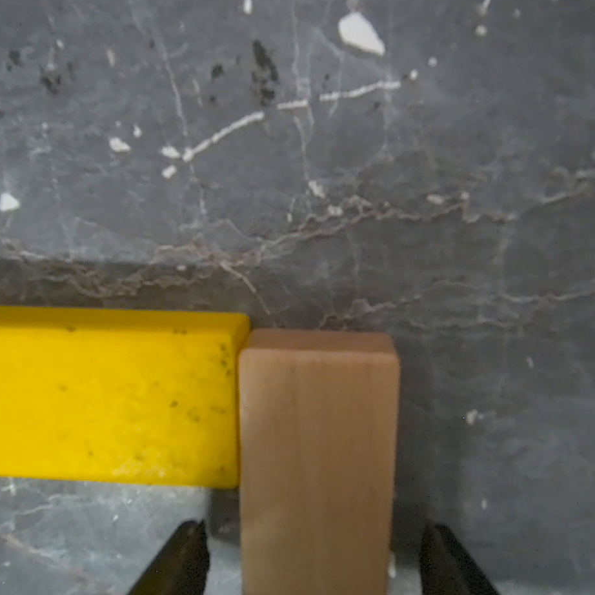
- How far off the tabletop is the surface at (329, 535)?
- 0.7 inches
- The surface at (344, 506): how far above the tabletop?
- 0.7 inches
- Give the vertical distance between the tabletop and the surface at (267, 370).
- 0.6 inches
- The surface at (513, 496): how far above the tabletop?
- 0.0 inches
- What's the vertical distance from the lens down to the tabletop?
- 3.4 inches
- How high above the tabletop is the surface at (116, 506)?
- 0.0 inches
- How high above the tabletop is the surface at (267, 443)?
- 0.6 inches
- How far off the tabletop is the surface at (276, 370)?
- 0.6 inches
